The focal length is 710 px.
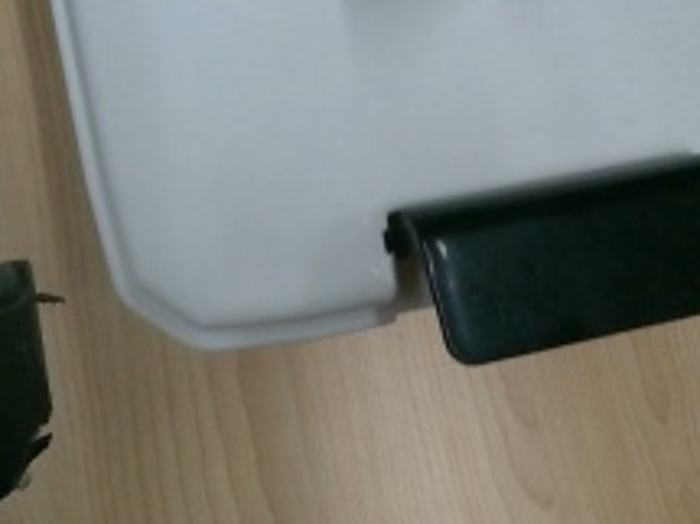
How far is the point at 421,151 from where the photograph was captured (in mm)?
140

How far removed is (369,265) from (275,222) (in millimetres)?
20

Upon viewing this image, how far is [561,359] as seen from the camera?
0.299 m

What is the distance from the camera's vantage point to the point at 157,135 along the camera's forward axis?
133 millimetres

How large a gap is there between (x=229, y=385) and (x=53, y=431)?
0.068 meters

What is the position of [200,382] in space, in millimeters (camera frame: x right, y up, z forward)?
(-58, -47, 275)

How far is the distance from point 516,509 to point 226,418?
0.124 m

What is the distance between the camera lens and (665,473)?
305mm

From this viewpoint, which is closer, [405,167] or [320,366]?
[405,167]

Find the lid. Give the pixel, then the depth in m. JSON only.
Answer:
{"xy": [330, 99], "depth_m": 0.138}

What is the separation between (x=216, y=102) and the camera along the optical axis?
134 millimetres

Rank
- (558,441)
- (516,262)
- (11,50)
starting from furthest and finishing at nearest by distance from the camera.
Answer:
(558,441) > (11,50) > (516,262)

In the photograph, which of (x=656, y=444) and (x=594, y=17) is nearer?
(x=594, y=17)

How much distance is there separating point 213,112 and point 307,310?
0.042 m

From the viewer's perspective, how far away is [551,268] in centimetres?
13.0

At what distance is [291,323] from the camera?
14.4 cm

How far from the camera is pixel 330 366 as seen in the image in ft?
0.929

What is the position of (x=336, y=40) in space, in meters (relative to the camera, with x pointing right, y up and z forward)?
(-0.003, 0.044, 0.138)
